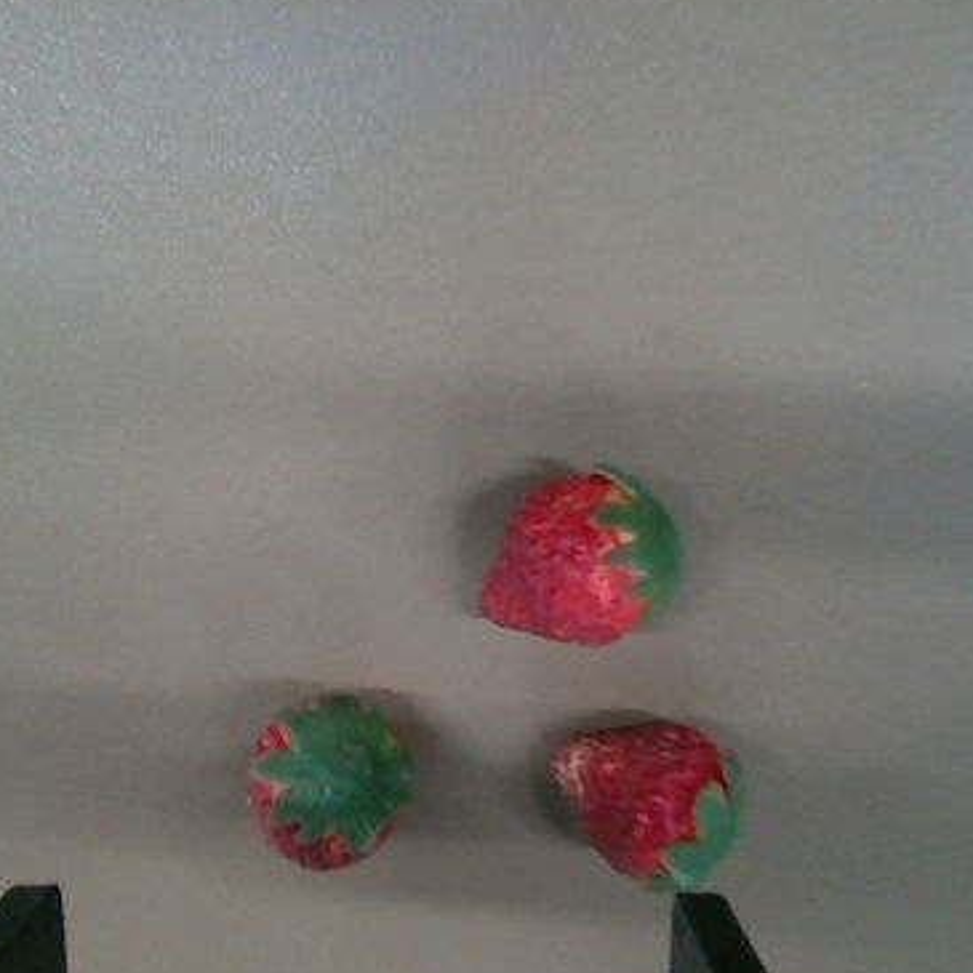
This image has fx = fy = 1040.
Relative to the gripper's fingertips, the strawberry at (590, 555) is positioned four centimetres right, six centimetres up and two centimetres forward.
